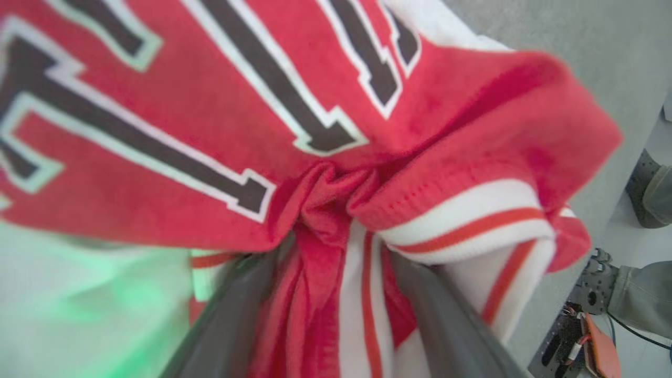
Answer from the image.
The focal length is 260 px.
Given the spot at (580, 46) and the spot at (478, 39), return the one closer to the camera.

the spot at (478, 39)

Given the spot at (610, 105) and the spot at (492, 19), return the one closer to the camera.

the spot at (492, 19)

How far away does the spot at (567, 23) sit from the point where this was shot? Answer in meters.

roughly 0.147 metres

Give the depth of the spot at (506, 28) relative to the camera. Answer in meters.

roughly 0.135 metres

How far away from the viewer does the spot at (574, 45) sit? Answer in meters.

roughly 0.147 metres

